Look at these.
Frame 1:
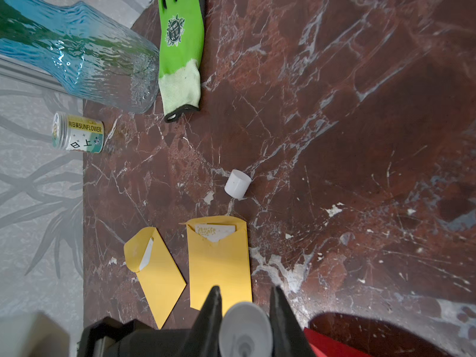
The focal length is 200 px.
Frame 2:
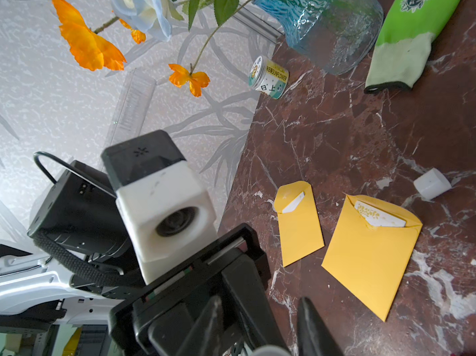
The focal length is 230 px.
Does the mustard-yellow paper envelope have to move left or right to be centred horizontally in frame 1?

right

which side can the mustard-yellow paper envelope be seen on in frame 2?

right

